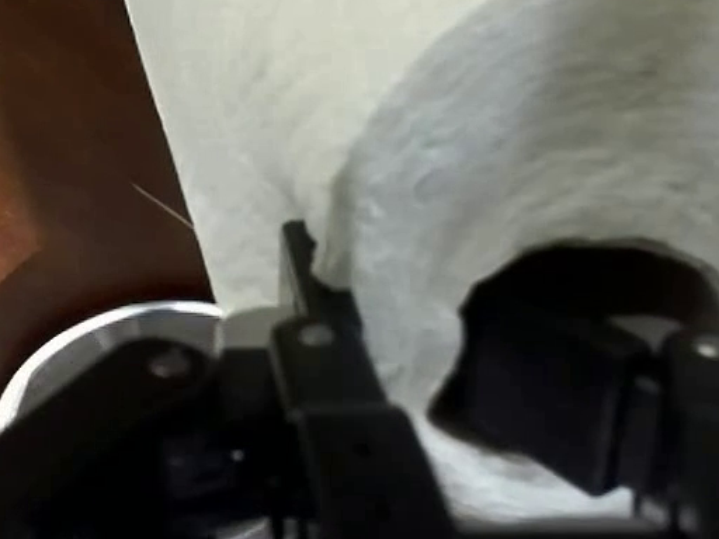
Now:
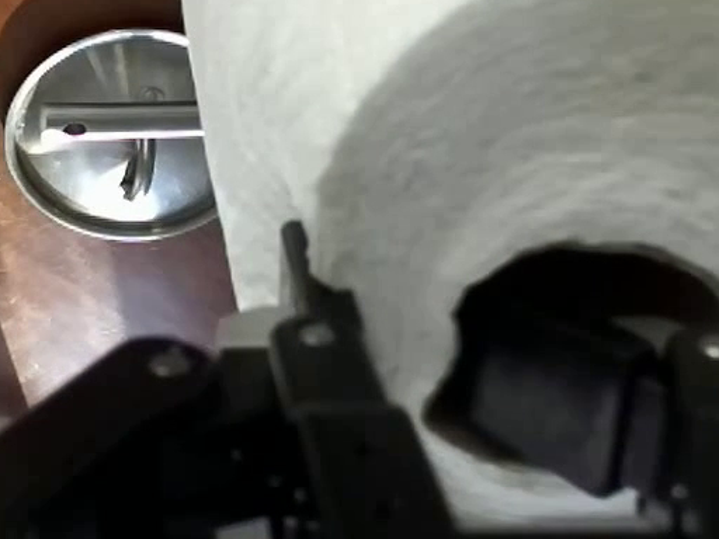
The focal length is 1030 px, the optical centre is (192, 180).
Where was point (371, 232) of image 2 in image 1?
moved
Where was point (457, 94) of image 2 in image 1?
moved
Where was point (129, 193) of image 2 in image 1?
hidden
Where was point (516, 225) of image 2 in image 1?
moved
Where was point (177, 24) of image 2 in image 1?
[205, 290]
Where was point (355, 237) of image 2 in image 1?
moved
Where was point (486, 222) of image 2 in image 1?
moved
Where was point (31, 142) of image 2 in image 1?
hidden
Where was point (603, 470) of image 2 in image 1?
on the gripper
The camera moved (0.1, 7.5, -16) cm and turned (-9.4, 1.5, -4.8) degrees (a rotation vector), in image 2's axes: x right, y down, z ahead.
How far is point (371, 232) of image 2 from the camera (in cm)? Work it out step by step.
Match in image 1: it moved, so can't triangulate
Depth by eye ≈ 14.3 cm
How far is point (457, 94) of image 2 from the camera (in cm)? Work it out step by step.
Match in image 1: it moved, so can't triangulate
Depth by eye ≈ 13.6 cm
